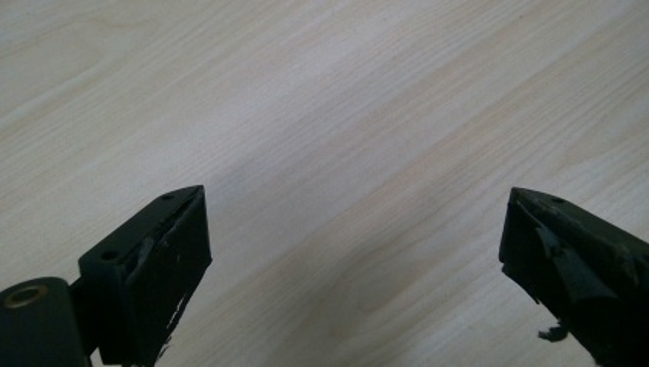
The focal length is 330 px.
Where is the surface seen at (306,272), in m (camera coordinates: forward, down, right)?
(0.134, 0.036, -0.007)

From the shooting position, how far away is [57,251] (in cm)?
13.6

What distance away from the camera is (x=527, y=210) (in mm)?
82

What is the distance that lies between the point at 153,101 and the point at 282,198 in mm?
76

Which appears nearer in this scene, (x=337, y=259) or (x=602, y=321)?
(x=602, y=321)

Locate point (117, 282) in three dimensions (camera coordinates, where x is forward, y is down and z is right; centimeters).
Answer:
(6.0, 1.8, -3.8)

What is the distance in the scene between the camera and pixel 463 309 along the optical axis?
131 millimetres

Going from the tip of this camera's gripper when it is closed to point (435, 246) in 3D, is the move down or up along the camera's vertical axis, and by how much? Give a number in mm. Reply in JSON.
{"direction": "down", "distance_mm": 19}

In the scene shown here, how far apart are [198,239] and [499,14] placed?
0.172 meters

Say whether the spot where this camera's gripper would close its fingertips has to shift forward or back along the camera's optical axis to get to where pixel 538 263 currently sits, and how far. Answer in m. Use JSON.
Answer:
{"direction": "back", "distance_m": 0.034}

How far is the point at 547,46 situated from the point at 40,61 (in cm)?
24.2

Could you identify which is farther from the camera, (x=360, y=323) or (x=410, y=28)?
(x=410, y=28)

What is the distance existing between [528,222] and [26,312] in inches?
4.11

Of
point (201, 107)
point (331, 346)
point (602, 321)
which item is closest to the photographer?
point (602, 321)

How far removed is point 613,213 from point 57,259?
0.233 metres

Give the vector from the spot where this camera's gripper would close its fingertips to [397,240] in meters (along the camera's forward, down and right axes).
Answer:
(0.024, 0.016, 0.020)

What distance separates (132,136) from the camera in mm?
148

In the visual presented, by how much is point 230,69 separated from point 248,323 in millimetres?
113

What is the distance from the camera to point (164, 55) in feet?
0.516

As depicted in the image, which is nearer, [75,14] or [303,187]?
[303,187]

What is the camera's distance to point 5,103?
0.152 m

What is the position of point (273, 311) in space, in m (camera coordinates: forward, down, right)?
(0.131, 0.050, -0.020)

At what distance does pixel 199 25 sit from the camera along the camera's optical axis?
0.161m

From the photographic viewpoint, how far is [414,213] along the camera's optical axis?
0.459ft

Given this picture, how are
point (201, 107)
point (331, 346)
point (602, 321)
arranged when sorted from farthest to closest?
point (201, 107), point (331, 346), point (602, 321)

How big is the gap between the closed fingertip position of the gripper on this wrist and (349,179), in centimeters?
3.1

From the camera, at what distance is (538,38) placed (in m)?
0.160
